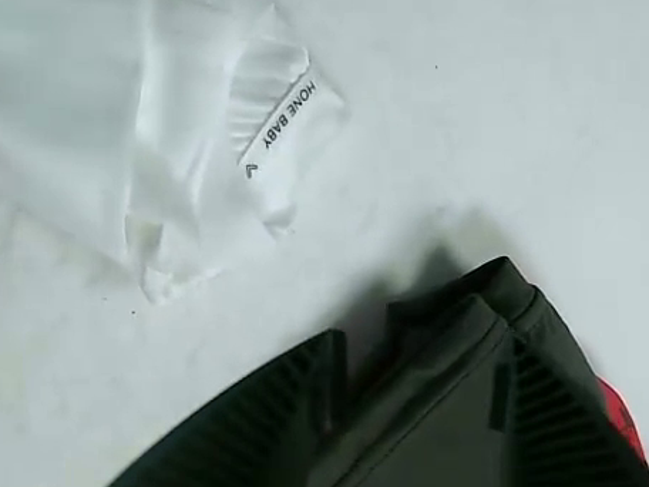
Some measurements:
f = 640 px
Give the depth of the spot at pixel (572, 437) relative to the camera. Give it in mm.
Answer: Approximately 94 mm.
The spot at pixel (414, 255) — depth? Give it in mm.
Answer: Depth: 274 mm.
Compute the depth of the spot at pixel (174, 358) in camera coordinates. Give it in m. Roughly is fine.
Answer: About 0.26 m from the camera.
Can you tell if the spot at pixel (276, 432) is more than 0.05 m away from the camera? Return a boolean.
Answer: true
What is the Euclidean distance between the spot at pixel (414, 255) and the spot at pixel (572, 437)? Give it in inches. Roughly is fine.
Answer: My estimate is 7 in.
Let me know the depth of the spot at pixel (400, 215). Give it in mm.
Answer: I'd estimate 270 mm.
